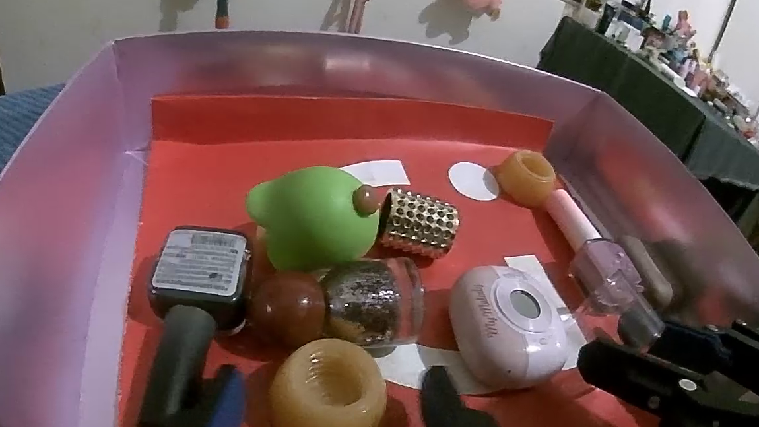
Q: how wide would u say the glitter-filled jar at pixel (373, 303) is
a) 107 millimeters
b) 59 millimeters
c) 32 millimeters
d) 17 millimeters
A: c)
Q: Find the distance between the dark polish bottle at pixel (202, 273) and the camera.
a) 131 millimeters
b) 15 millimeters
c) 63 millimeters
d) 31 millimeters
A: a)
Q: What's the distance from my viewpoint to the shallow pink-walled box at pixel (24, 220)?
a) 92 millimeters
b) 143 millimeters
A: a)
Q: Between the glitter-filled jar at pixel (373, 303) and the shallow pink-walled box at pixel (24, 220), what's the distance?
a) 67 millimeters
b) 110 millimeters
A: b)
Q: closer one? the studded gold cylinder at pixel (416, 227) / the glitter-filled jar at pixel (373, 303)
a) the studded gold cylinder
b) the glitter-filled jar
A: b)
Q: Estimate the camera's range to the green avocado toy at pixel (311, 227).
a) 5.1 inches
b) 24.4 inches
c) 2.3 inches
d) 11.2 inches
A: a)
